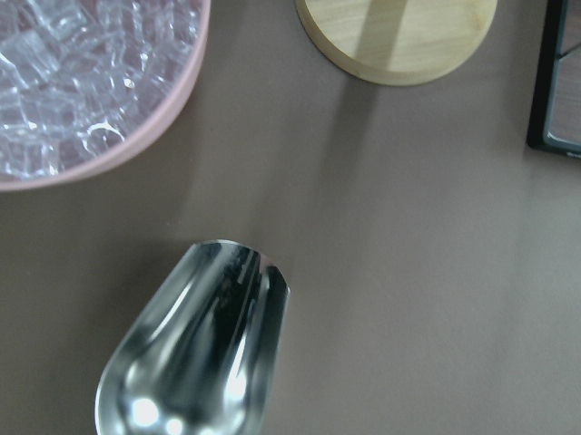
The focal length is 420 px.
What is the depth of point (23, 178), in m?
0.217
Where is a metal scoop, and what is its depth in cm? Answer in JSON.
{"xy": [188, 372], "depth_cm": 26.2}
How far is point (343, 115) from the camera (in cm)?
30.7
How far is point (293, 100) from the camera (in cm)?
30.6
